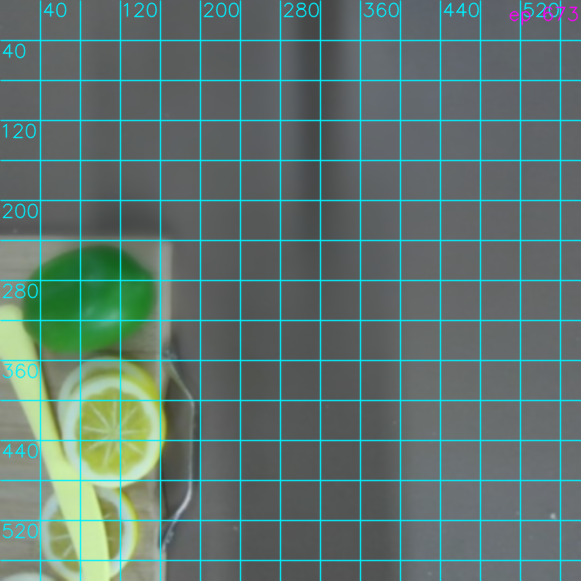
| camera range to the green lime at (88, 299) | 29.8 centimetres |
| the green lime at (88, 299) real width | 6.5 centimetres |
